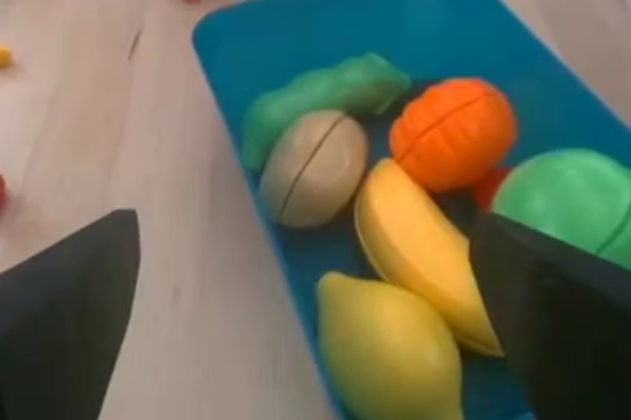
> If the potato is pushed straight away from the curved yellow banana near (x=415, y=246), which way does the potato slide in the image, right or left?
left
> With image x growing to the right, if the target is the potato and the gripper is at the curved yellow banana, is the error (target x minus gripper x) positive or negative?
negative
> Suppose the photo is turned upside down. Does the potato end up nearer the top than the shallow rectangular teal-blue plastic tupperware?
yes
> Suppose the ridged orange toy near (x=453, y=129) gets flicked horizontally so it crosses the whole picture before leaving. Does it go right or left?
left
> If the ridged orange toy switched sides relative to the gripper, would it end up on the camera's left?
yes
